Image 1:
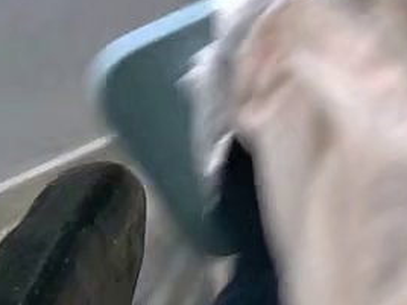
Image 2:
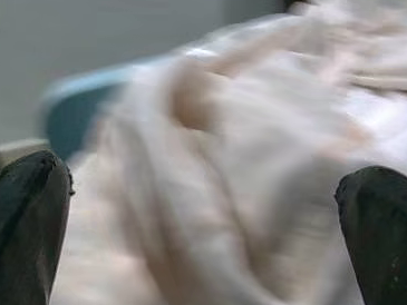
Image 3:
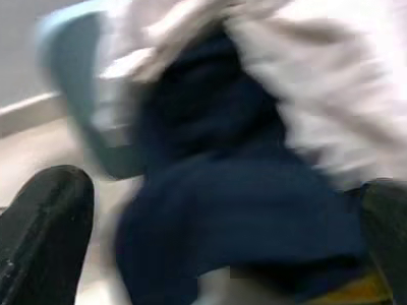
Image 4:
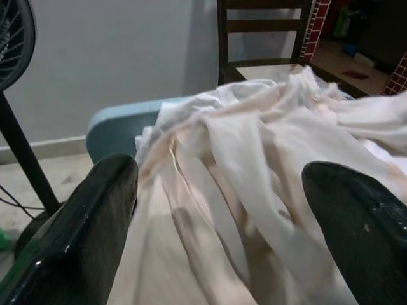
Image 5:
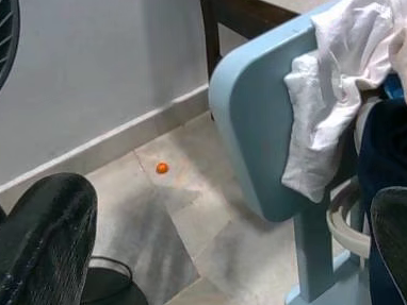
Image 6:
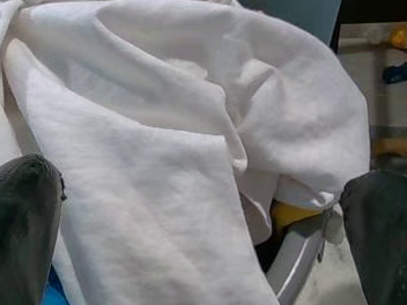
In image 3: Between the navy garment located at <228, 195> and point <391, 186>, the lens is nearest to point <391, 186>.
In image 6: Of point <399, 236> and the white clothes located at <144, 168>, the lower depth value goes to point <399, 236>.
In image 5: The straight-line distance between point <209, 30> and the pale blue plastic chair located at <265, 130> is 0.83 m.
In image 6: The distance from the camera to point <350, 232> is 0.11 m.
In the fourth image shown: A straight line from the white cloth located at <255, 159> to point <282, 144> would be 0.02 m long.
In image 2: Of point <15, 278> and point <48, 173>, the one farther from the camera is point <48, 173>.
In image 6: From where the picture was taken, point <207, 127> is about 0.16 m away.
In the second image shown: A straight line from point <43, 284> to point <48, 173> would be 0.02 m long.
